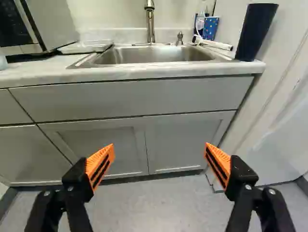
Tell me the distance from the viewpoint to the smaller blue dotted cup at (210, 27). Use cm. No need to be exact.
69 centimeters
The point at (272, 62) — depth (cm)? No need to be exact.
40 centimeters
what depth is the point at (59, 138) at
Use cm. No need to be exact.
54 centimeters
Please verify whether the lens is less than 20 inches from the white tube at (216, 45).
no
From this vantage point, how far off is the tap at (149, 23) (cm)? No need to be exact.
67 centimeters
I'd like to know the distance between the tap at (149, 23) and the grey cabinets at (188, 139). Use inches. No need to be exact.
28 inches
